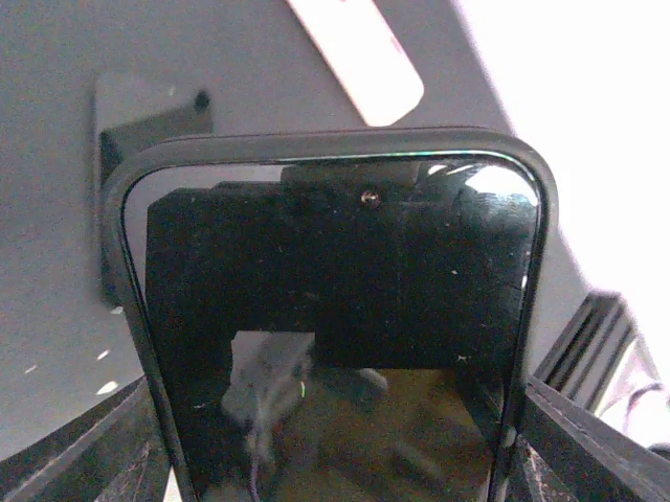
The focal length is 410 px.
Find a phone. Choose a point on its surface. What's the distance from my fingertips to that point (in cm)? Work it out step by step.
Where the fingertips would meet: pixel (338, 396), depth ≈ 9.6 cm
Phone: pixel (327, 290), depth ≈ 7.3 cm
Forward = object depth - fingertip depth = 7.3 - 9.6 = -2.3 cm
Right of the fingertips ≈ -0.2 cm
Down from the fingertips ≈ -2.7 cm
Total distance = √(forward² + right² + down²) = √((-2.3)² + (-0.2)² + (-2.7)²) = 3.6 cm
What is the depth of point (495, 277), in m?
0.07
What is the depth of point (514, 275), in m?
0.07
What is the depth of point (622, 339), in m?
0.54
